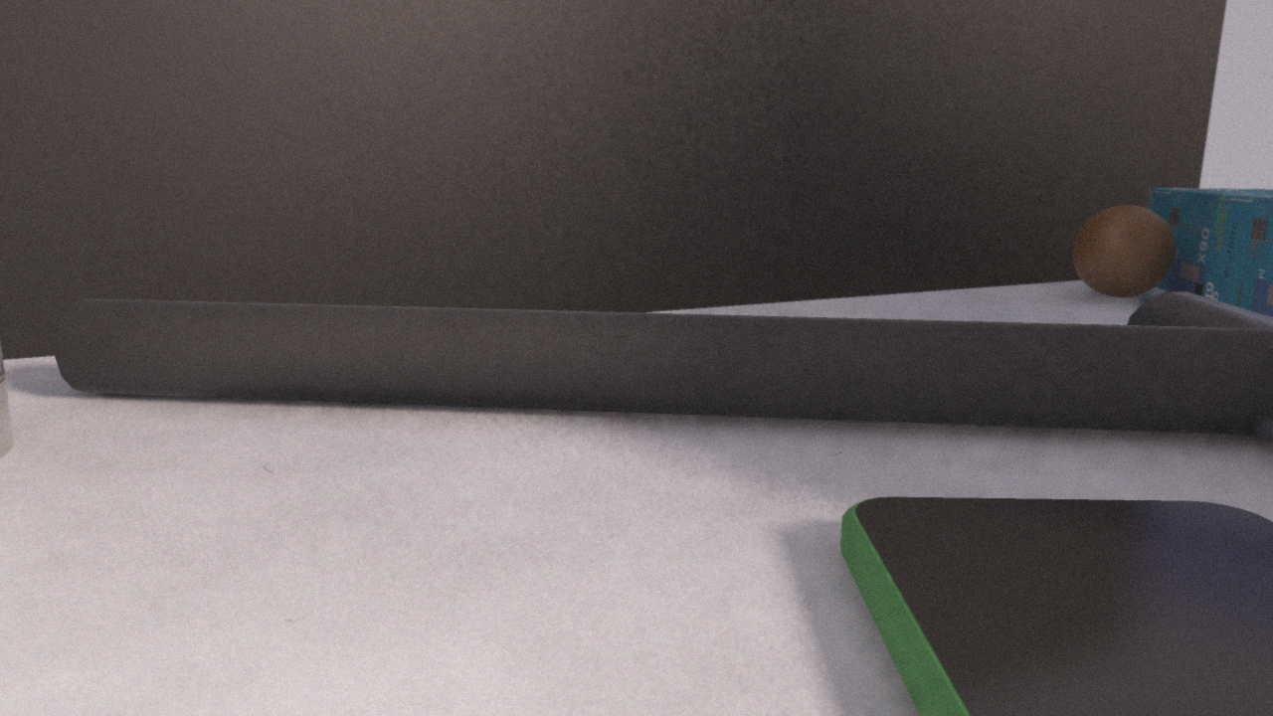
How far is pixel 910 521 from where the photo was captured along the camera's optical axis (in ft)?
0.463

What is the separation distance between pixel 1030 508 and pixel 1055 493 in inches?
1.35

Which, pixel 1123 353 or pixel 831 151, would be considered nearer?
pixel 1123 353

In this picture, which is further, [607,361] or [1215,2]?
[1215,2]

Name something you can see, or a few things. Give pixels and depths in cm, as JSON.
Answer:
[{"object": "ball", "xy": [1124, 251], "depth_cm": 40.3}]

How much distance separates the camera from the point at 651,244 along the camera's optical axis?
47.9 centimetres

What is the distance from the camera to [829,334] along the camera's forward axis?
211 mm

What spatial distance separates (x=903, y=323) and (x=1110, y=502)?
7.3 centimetres

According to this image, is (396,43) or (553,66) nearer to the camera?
(396,43)

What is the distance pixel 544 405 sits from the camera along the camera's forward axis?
22.1 cm

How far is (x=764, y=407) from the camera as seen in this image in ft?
0.703

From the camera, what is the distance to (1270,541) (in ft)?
0.443

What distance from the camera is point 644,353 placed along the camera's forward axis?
21.2 cm

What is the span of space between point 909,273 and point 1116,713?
1.610ft

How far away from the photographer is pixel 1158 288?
45.4 centimetres

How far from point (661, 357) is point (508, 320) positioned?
3.9 cm

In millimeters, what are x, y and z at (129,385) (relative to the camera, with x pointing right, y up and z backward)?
(-129, -7, -229)

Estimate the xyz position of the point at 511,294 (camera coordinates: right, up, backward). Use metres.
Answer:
(-0.063, 0.032, -0.451)
